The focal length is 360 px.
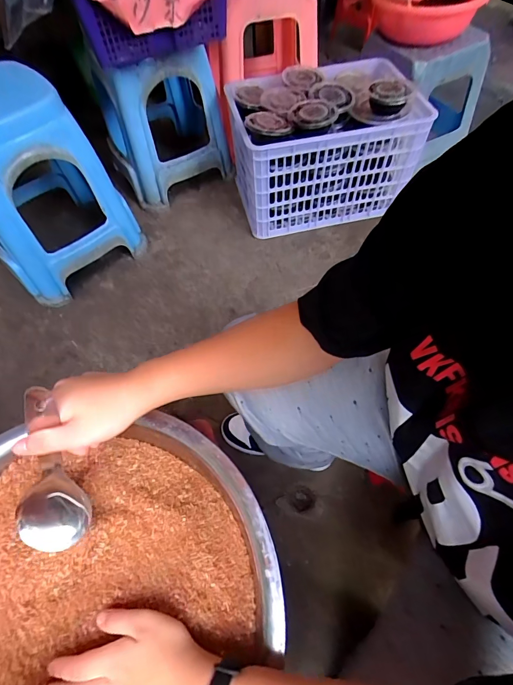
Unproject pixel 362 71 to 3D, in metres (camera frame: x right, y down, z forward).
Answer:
(0.309, -0.792, 1.058)

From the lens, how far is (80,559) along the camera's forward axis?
392 millimetres

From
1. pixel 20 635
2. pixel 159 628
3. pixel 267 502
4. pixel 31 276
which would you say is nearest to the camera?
pixel 159 628

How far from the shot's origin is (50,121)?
0.73 m

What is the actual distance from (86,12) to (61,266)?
58.5 cm

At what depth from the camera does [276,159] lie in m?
0.89

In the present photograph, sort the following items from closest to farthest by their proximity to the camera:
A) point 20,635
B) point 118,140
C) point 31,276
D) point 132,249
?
1. point 20,635
2. point 31,276
3. point 132,249
4. point 118,140

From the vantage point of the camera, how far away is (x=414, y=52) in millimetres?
1115

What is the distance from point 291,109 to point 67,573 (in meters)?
1.00

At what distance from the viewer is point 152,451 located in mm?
457

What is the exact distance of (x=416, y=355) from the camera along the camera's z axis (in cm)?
28.0

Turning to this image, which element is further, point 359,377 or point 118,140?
point 118,140

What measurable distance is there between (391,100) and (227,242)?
1.787 feet

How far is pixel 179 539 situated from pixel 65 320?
771 mm

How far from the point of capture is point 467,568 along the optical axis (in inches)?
11.12

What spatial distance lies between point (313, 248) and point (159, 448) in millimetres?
798

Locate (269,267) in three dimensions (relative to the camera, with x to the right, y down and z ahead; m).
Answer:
(0.039, -0.218, 1.052)

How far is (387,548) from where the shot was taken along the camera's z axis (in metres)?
0.68

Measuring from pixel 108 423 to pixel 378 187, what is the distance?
102.2 centimetres

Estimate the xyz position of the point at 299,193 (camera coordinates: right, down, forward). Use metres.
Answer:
(0.118, -0.414, 1.003)

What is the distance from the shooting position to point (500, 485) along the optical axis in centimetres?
24.5

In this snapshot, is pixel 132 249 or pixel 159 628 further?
pixel 132 249

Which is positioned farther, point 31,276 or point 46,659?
point 31,276
